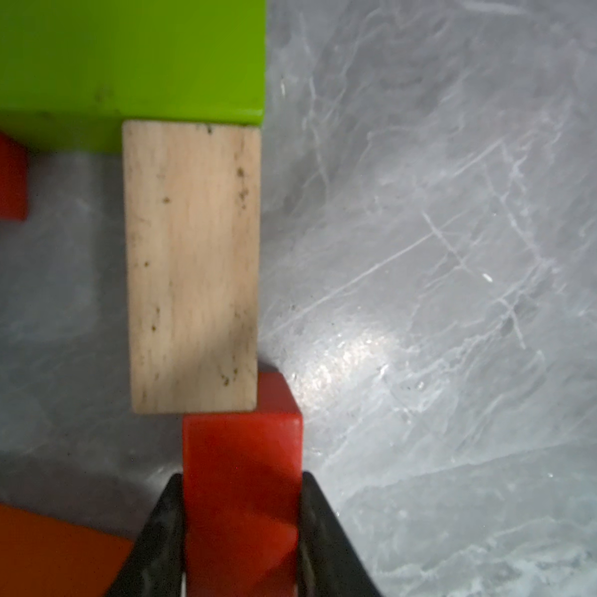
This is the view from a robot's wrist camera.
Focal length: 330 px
> my fingertips and the wood bar at [193, 268]: how far apart?
6.2 cm in a straight line.
> fingers to the green bar at [109, 61] how far
10.3 cm in a straight line.
> Based on the wrist camera, what up or down move of the end effector aligns it with the red block at [243, 444]?
Go 2.4 cm up.
> Where does the red block at [243, 444] sit laterally compared with the fingertips?
Looks like 0.2 cm to the left.
